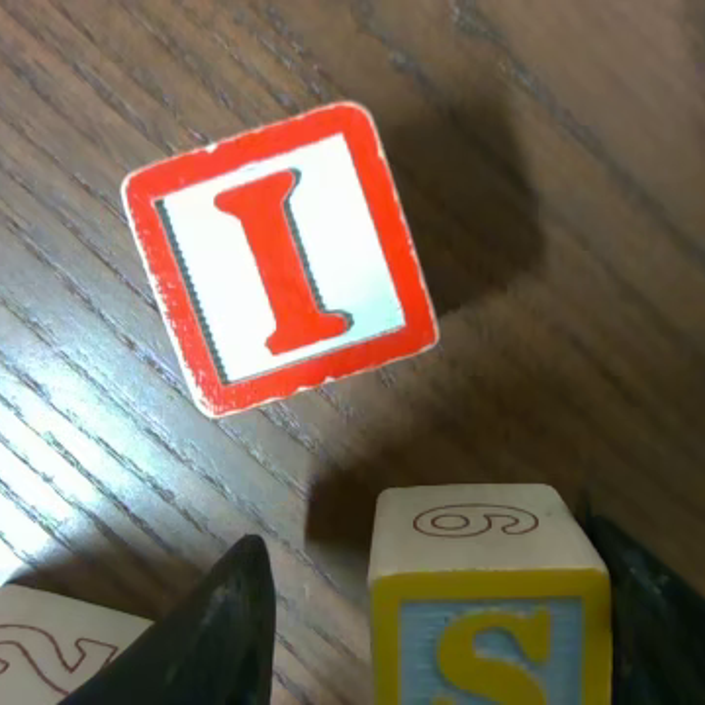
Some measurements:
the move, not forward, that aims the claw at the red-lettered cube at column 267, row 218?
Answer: left by 0.015 m, then up by 0.055 m
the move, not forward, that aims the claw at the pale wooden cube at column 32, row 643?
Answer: left by 0.057 m, then down by 0.009 m
